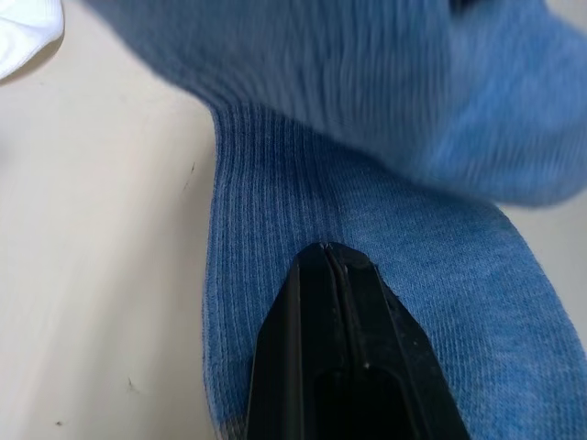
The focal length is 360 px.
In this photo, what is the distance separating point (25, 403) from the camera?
0.092 m

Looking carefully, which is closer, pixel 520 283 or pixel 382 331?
pixel 382 331

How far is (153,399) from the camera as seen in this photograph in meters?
0.090

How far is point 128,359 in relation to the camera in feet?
0.314

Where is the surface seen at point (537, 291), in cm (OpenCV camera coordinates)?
(6.3, 1.8, 9.3)

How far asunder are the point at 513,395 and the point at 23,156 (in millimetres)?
170

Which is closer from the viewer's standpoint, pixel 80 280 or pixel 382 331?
pixel 382 331

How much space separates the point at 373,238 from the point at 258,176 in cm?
3.8

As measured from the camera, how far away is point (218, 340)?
85 mm

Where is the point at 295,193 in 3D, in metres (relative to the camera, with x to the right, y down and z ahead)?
(0.001, -0.007, 0.104)

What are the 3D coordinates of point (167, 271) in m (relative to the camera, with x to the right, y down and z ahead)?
(-0.037, 0.015, 0.107)

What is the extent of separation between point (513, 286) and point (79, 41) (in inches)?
7.85

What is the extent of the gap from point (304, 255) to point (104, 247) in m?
0.067

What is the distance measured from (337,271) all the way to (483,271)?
44mm

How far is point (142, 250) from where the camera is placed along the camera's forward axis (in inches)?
4.39

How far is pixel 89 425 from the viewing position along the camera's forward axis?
0.089 meters

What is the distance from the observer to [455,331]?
0.284ft

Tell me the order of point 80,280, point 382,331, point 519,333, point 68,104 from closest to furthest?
point 382,331, point 519,333, point 80,280, point 68,104

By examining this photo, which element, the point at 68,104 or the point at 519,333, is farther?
the point at 68,104

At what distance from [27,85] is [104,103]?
38 millimetres

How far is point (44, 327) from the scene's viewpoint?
10.1 centimetres

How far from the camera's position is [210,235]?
103 millimetres

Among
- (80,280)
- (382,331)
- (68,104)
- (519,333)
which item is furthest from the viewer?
(68,104)
